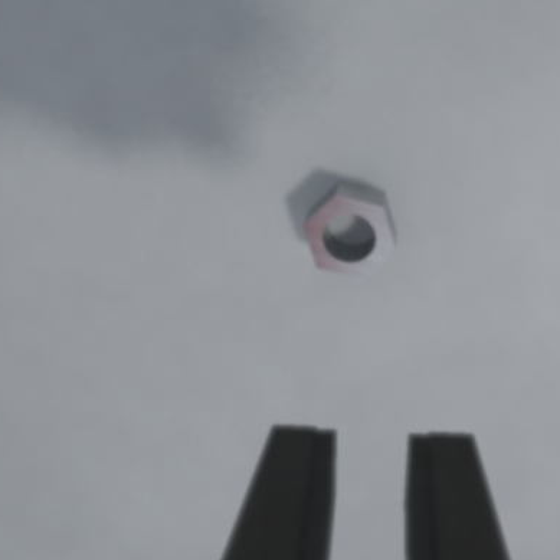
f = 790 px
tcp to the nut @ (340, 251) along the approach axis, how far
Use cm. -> 6.6
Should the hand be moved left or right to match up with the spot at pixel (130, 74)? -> left
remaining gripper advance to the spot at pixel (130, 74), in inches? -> 2.8
